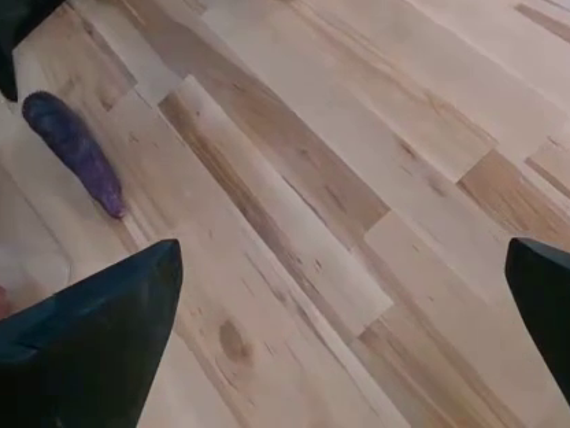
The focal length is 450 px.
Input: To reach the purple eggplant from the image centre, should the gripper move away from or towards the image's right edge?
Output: away from
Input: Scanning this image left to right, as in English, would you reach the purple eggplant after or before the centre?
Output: before
